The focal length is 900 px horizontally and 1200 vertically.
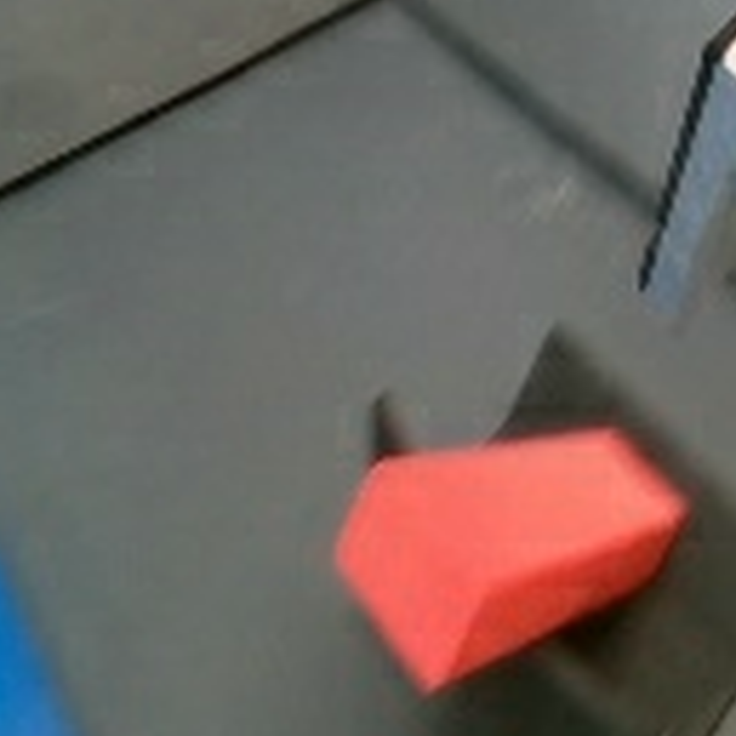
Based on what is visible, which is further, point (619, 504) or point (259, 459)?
point (259, 459)

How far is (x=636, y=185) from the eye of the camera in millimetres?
478

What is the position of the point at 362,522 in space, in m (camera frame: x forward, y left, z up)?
(0.246, 0.001, -0.031)

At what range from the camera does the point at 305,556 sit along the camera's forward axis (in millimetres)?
364

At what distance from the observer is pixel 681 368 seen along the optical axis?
1.375 ft

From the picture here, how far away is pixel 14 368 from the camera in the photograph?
1.352 feet

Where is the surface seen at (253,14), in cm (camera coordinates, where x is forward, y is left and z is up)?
(53.2, 6.9, 16.1)

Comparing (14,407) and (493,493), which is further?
(14,407)

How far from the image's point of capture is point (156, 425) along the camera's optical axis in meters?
0.397

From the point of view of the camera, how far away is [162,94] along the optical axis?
50.5 centimetres

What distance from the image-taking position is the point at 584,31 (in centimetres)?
50.1

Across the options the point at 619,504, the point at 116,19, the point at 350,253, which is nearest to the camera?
the point at 619,504

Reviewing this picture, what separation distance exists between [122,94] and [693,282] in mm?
426

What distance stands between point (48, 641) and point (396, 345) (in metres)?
0.174

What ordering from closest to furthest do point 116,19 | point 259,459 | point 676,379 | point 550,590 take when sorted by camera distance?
point 550,590 < point 259,459 < point 676,379 < point 116,19

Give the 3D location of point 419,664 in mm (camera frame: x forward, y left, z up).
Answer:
(234, -13, -56)

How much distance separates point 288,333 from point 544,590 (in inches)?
7.78

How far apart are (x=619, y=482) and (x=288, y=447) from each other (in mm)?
141

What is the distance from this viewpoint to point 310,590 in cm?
35.6

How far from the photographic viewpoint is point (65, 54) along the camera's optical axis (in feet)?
1.570

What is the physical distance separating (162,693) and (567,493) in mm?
154

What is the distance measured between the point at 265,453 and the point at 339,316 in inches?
2.72

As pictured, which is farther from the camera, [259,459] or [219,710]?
[259,459]
